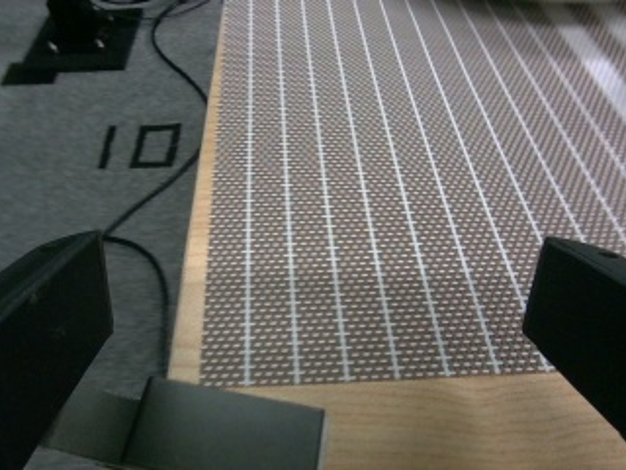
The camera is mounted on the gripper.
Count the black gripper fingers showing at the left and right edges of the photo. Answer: There are two black gripper fingers, one at each side.
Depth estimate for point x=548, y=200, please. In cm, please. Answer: 14.5
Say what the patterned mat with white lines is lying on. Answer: The patterned mat is lying on a light wooden surface.
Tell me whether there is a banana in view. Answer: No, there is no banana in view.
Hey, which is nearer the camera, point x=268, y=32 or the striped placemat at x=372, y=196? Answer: striped placemat at x=372, y=196
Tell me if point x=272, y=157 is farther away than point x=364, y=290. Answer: Yes.
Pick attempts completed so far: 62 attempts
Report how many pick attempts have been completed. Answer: 62 attempts
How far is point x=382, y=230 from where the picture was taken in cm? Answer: 13.6
